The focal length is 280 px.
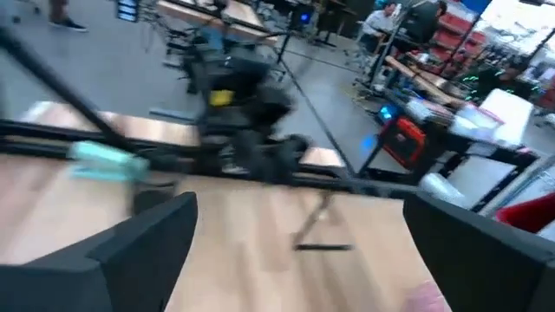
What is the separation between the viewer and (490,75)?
2.820 metres

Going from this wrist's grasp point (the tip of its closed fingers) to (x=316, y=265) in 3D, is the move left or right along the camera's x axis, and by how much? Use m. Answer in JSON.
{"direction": "right", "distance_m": 0.063}

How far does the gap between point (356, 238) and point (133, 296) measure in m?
0.601

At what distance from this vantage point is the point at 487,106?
1.780 meters

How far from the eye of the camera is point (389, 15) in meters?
3.823

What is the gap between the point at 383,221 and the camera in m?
0.695

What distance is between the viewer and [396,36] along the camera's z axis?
358.9cm

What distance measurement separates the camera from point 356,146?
2.803 metres

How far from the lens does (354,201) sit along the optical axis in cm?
71.7

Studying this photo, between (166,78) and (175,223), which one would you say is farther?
(166,78)

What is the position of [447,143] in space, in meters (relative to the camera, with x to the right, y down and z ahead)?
(0.941, -0.066, 1.536)

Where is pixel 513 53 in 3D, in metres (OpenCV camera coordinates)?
(2.664, -1.149, 3.127)

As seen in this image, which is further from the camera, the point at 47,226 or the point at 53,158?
the point at 53,158

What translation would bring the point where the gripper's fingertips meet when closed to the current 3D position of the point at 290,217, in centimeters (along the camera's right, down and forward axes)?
(1.7, 11.2, 48.4)

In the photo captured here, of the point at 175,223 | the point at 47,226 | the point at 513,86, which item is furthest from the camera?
the point at 513,86

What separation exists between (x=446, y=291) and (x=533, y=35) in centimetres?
423.1

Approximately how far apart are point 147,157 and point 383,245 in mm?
532

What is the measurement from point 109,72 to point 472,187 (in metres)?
3.198

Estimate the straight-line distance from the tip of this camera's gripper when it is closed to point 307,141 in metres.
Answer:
0.360

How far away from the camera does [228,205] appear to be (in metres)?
0.556

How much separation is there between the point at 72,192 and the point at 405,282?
24.96 inches

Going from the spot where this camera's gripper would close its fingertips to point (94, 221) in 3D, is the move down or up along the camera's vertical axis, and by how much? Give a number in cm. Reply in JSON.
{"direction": "down", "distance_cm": 8.4}

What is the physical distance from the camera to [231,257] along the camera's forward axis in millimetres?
467

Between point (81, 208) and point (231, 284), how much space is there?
267mm

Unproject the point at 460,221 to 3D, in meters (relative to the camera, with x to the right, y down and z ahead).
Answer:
(0.051, 0.018, 0.078)

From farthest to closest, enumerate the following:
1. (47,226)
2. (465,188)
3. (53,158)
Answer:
(465,188) → (53,158) → (47,226)

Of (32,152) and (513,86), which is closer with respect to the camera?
(32,152)
